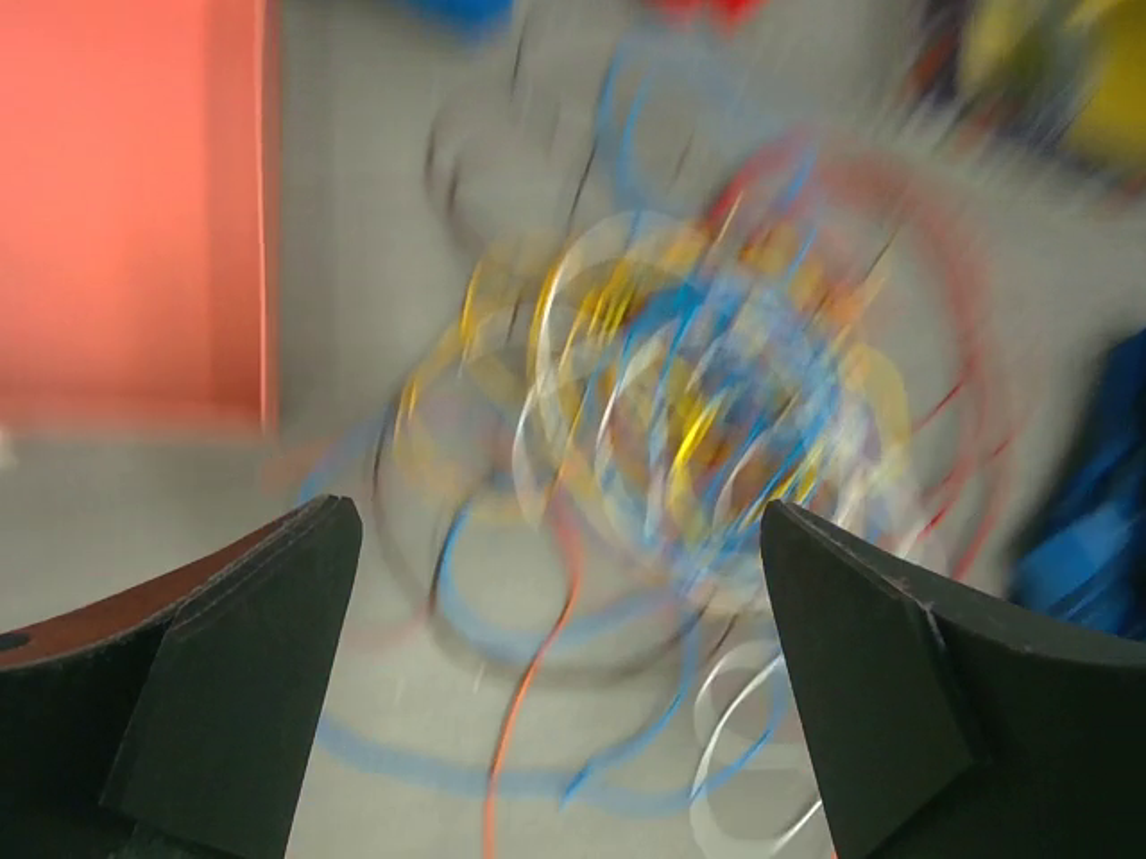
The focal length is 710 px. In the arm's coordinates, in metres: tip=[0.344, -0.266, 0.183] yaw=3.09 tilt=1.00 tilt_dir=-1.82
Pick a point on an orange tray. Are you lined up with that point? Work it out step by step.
Orange tray: pixel (140, 106)
Going straight down, the gripper lands at: (452, 510)
Offset right in the picture ≈ -0.126 m
Offset up in the picture ≈ 0.161 m
Picture right, in the arm's axes = (cos(yaw), sin(yaw)) = (cos(3.09), sin(3.09)) = (-0.999, 0.052)
Picture up, in the arm's axes = (-sin(yaw), cos(yaw)) = (-0.052, -0.999)
Move = offset right * picture right + offset up * picture up = -0.126 * (-0.999, 0.052) + 0.161 * (-0.052, -0.999) = (0.118, -0.167) m
Target = tip + move = (0.344, -0.266) + (0.118, -0.167) = (0.462, -0.433) m
Distance to move = sqrt(0.118^2 + (-0.167)^2) = 0.204 m
Lined up (within 0.02 m)? 0.204 >= 0.02, so no
